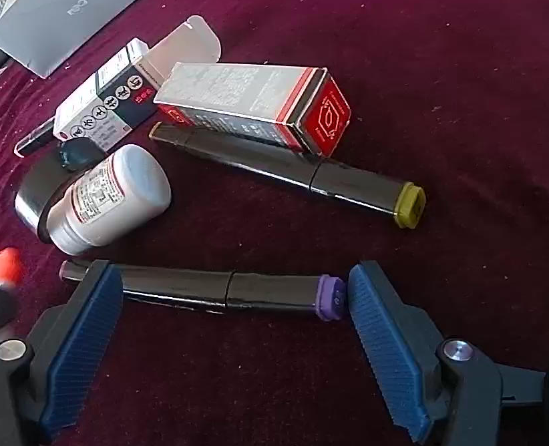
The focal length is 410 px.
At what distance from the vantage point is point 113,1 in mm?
352

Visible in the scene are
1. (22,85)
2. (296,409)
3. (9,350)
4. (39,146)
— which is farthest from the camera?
(22,85)

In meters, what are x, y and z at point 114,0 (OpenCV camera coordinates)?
(-0.160, -0.223, 0.351)

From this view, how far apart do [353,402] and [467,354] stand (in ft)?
0.149

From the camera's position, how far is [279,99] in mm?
146

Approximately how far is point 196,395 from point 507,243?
0.371ft

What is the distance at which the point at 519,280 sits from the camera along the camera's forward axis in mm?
102

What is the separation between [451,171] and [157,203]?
12.0 centimetres

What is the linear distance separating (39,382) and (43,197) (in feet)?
0.442

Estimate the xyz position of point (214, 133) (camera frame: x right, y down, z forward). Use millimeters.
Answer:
(-26, -39, 177)

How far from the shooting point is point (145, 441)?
136mm

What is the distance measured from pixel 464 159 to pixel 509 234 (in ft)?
0.102

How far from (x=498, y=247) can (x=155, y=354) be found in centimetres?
12.8

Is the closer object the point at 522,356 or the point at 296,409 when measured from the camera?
the point at 522,356

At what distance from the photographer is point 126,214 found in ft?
0.565

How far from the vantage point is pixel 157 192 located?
175 millimetres

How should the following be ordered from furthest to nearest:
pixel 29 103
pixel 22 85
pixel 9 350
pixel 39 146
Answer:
pixel 22 85 → pixel 29 103 → pixel 39 146 → pixel 9 350

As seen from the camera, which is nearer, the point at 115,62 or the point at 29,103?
the point at 115,62

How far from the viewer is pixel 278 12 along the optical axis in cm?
22.2

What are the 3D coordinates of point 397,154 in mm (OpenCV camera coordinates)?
(44, -23, 142)

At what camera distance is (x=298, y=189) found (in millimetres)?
147

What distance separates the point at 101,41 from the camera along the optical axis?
36.0 centimetres

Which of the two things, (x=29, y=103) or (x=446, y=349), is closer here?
(x=446, y=349)
